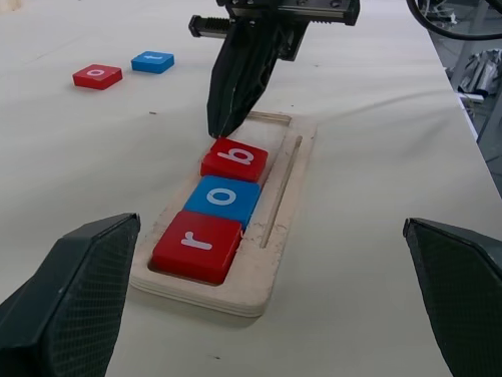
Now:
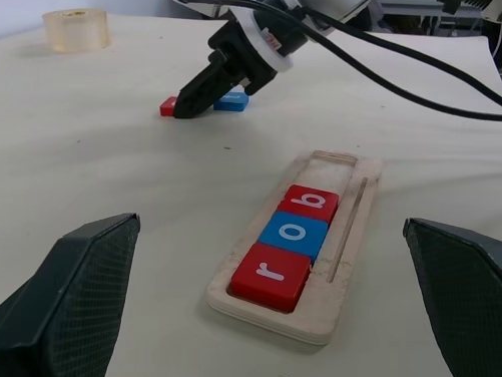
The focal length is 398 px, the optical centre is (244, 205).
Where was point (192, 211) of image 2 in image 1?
[112, 182]
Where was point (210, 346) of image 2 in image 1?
[131, 329]
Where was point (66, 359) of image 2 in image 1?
on the gripper
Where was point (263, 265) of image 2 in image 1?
[188, 234]
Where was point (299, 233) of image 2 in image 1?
[228, 197]
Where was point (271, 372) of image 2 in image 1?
[199, 351]
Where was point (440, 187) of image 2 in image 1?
[375, 144]
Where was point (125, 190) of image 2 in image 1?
[34, 163]
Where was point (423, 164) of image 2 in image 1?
[358, 122]
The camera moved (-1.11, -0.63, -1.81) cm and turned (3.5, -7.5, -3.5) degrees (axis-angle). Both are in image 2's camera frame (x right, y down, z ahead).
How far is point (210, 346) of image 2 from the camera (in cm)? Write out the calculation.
Same point in image 1: (131, 329)
Lens distortion: small
Without the rotation = (131, 329) rotated by (-3.5, 7.5, 3.5) degrees = (176, 347)
Disparity in x = 176 - 210 = -34 px
Pixels from centre = 176 - 244 = -68 px
Depth = (focal length * move right - pixels from centre * move ahead) / disparity = (398 * (-1.11) - (-68) * (-1.81)) / (-34) = (-441.78 - 123.08) / (-34) = -564.86 / (-34) = 16.6 cm
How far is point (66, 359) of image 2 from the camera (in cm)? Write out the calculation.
Same point in image 1: it moves with the camera, so can't triangulate
Depth ≈ 6.3 cm
